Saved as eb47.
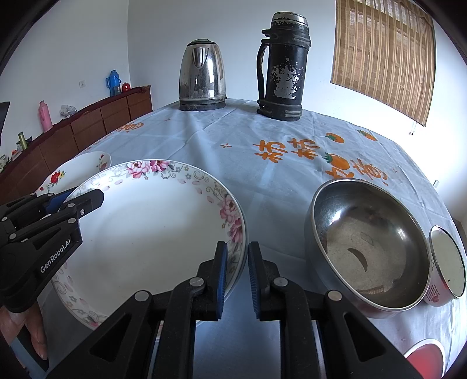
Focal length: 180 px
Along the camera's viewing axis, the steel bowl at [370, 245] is 5 inches out.
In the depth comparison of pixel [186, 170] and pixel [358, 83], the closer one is pixel [186, 170].
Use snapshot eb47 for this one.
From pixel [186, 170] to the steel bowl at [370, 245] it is 8 inches.
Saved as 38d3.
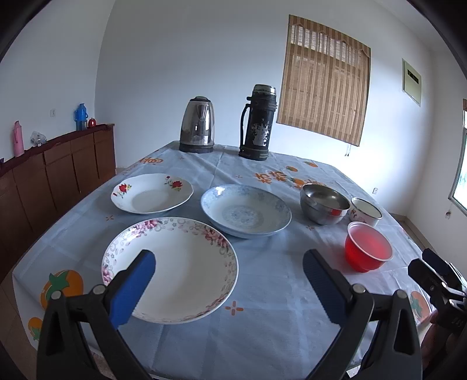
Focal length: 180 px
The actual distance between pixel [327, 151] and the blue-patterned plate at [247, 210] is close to 81 inches.
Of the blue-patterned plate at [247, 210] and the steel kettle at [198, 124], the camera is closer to the blue-patterned plate.
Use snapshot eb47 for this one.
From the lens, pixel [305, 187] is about 9 inches away.
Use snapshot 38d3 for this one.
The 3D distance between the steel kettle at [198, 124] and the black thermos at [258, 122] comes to 10 inches.
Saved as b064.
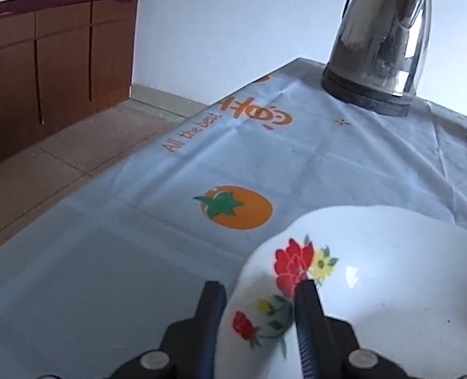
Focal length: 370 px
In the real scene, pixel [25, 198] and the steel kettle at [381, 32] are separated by 61 inches, point to point.
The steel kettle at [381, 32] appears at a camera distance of 19 inches.
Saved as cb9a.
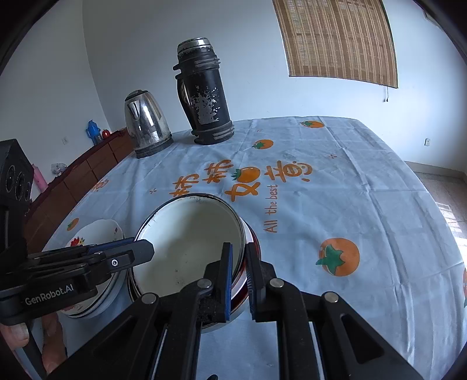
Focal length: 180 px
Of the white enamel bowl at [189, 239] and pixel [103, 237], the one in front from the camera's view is the white enamel bowl at [189, 239].
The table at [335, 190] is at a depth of 10 inches.
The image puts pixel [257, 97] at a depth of 60 inches.
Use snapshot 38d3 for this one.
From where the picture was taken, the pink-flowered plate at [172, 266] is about 9 inches away.
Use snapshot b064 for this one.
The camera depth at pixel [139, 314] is 7 inches.
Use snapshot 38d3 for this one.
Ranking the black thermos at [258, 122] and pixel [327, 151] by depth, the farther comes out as pixel [327, 151].
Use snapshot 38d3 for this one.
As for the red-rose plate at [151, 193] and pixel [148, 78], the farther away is pixel [148, 78].
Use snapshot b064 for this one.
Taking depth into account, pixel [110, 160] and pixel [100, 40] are 31 inches apart.
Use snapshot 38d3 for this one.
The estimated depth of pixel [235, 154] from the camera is 31 inches.
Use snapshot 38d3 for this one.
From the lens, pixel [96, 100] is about 71 inches away.
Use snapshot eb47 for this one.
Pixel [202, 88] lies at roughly 19 inches from the camera.
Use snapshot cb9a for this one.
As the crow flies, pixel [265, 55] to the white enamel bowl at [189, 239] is 68 inches.
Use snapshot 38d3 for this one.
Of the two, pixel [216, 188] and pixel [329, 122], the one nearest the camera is pixel [216, 188].
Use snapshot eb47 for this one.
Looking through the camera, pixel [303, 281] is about 5 inches away.
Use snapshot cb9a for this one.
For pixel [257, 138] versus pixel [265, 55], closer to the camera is pixel [257, 138].
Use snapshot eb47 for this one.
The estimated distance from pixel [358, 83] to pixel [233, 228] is 74 inches.
